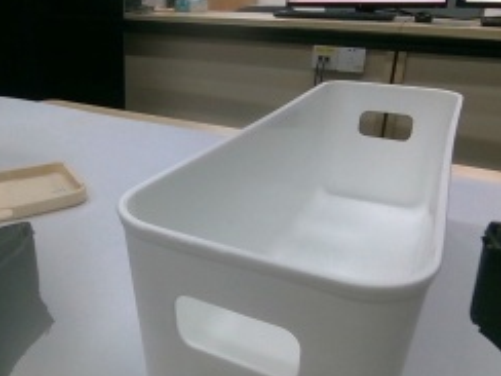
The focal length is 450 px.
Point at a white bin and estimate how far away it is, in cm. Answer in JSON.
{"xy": [286, 231], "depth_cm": 31.4}
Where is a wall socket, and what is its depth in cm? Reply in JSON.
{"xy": [348, 58], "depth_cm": 144.8}
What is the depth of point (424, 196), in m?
0.347
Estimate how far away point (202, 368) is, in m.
0.153
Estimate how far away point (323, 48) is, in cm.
146.8
